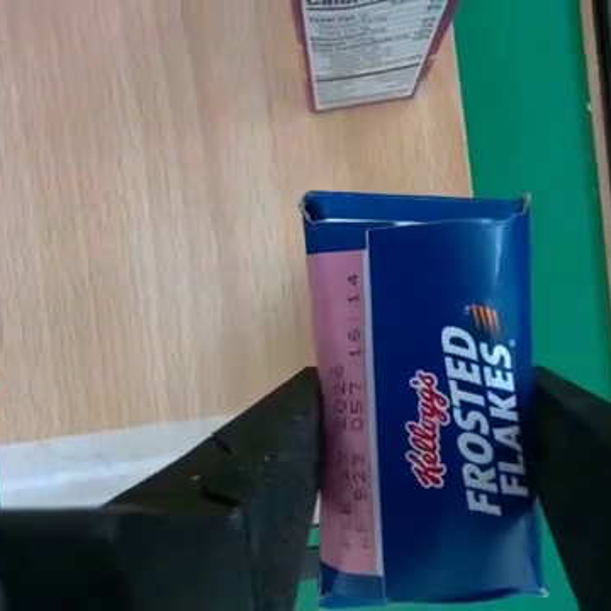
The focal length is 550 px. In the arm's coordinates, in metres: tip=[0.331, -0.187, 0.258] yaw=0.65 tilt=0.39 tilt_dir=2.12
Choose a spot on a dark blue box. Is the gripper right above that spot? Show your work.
Dark blue box: at (428, 408)
Where the gripper would land: (434, 396)
Error right in the picture ≈ -0.003 m
Error up in the picture ≈ 0.001 m
Picture right, in the arm's axes = (cos(yaw), sin(yaw)) = (cos(0.65), sin(0.65)) = (0.796, 0.605)
Picture up, in the arm's axes = (-sin(yaw), cos(yaw)) = (-0.605, 0.796)
Move = error right × picture right + error up × picture up = -0.003 × (0.796, 0.605) + 0.001 × (-0.605, 0.796) = (-0.003, -0.001) m
Goal = tip + move = (0.331, -0.187) + (-0.003, -0.001) = (0.328, -0.188) m
Distance to move = √((-0.003)² + (-0.001)²) = 0.003 m
Lined up (within 0.02 m)? 0.003 < 0.02, so yes
